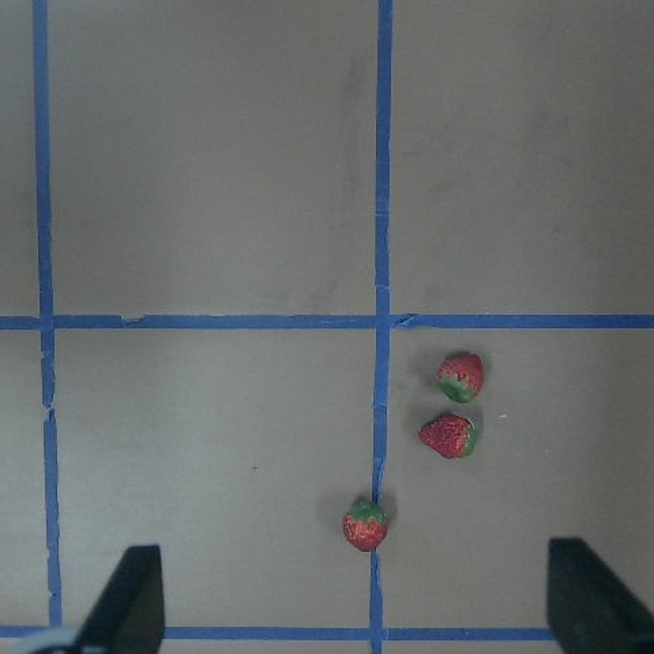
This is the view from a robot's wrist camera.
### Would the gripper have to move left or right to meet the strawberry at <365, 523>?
right

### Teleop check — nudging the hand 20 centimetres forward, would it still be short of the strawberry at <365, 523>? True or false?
True.

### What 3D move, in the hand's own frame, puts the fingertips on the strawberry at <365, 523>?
Right by 2.9 centimetres, down by 10.7 centimetres and forward by 27.3 centimetres.

